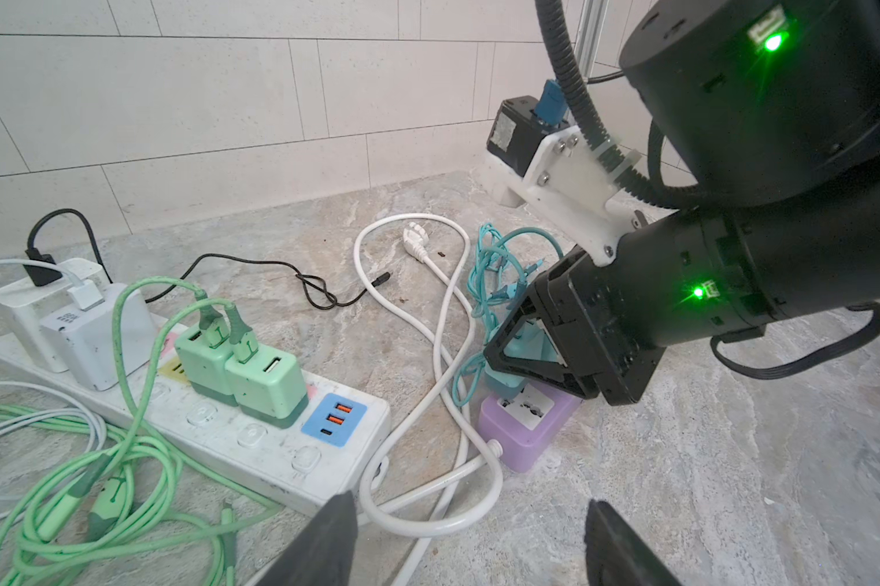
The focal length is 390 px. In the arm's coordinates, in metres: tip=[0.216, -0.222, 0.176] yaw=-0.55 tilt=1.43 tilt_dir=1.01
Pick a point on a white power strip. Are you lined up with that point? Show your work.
White power strip: pixel (267, 449)
Where the gripper would land, going straight down: below the picture
Offset right in the picture ≈ -0.117 m
Offset up in the picture ≈ 0.105 m
Picture right, in the arm's axes = (cos(yaw), sin(yaw)) = (cos(-0.55), sin(-0.55)) = (0.853, -0.523)
Picture up, in the arm's axes = (-sin(yaw), cos(yaw)) = (0.523, 0.853)
Move = offset right * picture right + offset up * picture up = -0.117 * (0.853, -0.523) + 0.105 * (0.523, 0.853) = (-0.045, 0.151) m
Target = tip + move = (0.216, -0.222) + (-0.045, 0.151) = (0.171, -0.071) m
Length of the move = sqrt((-0.045)^2 + 0.151^2) = 0.158 m
Lined up (within 0.02 m)? 0.158 >= 0.02, so no
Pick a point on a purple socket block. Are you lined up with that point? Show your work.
Purple socket block: pixel (523, 431)
Where the gripper would land, going straight down: below the picture
Offset right in the picture ≈ 0.054 m
Offset up in the picture ≈ 0.126 m
Picture right, in the arm's axes = (cos(yaw), sin(yaw)) = (cos(-0.55), sin(-0.55)) = (0.853, -0.523)
Picture up, in the arm's axes = (-sin(yaw), cos(yaw)) = (0.523, 0.853)
Move = offset right * picture right + offset up * picture up = 0.054 * (0.853, -0.523) + 0.126 * (0.523, 0.853) = (0.112, 0.079) m
Target = tip + move = (0.216, -0.222) + (0.112, 0.079) = (0.328, -0.143) m
Length of the move = sqrt(0.112^2 + 0.079^2) = 0.137 m
Lined up (within 0.02 m)? 0.137 >= 0.02, so no
